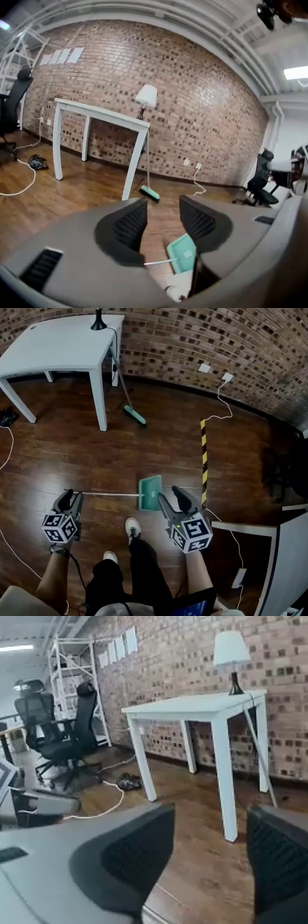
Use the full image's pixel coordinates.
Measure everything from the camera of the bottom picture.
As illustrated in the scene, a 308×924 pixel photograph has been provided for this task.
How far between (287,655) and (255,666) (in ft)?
0.731

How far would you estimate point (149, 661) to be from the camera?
1593 mm

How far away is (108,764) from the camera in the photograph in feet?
7.822

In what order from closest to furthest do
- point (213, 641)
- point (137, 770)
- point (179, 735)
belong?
point (213, 641) → point (179, 735) → point (137, 770)

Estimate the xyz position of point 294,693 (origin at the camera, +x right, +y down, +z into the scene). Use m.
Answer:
(0.803, -0.413, 0.737)

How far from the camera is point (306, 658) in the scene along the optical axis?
0.588m

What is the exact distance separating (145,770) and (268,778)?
86.2 centimetres

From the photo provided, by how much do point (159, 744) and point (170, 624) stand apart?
1262mm

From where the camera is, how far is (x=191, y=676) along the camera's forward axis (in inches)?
50.67

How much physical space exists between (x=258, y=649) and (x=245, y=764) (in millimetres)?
865

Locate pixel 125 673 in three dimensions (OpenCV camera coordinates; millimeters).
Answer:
(-414, -1152, 2025)

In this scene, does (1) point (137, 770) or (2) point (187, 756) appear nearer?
(2) point (187, 756)

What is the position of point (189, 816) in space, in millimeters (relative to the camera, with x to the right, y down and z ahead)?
(222, 310, 1187)

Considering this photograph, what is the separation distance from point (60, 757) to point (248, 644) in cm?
186.2

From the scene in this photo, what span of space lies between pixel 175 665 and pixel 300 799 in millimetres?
1449

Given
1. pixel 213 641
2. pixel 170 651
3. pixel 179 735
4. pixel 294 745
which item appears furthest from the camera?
pixel 179 735

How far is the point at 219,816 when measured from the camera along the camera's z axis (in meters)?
1.103

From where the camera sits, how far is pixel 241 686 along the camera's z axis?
3.247 ft

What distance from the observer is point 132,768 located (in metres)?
2.113

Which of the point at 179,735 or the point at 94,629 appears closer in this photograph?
the point at 179,735

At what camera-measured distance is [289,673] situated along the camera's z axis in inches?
27.61

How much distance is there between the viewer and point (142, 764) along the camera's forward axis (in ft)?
4.452
